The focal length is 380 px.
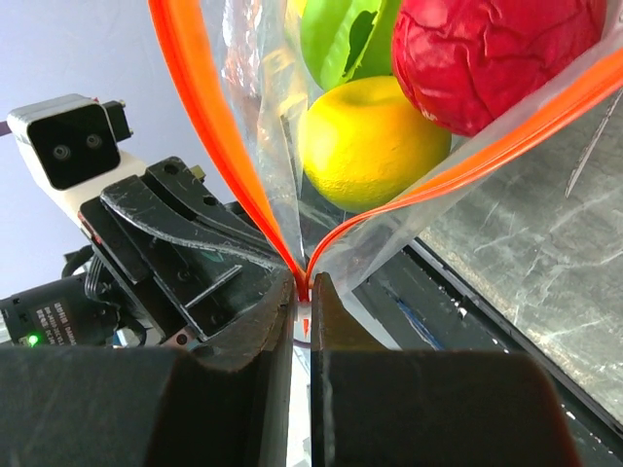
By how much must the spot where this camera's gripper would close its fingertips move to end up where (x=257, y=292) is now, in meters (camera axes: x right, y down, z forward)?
(-0.023, 0.009, 0.025)

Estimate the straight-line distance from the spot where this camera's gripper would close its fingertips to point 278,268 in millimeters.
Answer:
17

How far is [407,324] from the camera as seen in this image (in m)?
0.392

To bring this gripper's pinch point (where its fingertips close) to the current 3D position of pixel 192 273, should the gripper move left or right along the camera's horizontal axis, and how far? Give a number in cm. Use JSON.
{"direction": "left", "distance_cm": 5.9}

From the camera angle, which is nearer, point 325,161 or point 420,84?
point 420,84

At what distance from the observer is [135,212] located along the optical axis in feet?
0.612

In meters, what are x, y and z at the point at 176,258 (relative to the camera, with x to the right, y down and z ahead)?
(-0.073, 0.014, 0.195)

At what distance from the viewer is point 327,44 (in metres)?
0.180

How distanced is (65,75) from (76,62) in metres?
0.023

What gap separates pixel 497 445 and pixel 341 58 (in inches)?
7.00

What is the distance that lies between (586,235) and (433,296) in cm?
15.6

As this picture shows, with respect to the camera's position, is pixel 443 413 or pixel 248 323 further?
pixel 248 323

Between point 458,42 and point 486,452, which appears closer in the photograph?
point 486,452

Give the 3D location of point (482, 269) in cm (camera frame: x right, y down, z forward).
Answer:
(12.0, 2.8, 28.0)

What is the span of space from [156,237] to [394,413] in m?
0.190

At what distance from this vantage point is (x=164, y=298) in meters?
0.198

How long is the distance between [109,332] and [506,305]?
0.268m

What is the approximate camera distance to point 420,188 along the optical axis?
13.3cm

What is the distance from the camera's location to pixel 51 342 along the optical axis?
0.735 ft

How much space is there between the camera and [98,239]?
0.642 ft

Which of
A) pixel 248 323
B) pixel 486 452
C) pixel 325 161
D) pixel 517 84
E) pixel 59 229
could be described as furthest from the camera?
pixel 59 229

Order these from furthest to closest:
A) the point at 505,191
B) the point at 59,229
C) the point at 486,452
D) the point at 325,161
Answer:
1. the point at 59,229
2. the point at 505,191
3. the point at 325,161
4. the point at 486,452

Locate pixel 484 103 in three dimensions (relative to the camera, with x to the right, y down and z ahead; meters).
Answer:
(0.053, -0.041, 0.122)

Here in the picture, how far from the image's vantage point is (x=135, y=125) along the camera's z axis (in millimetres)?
587

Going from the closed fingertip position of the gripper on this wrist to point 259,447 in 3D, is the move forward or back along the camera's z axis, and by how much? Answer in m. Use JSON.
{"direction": "back", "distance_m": 0.078}

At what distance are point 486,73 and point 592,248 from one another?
139 millimetres

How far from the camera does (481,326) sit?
0.299 meters
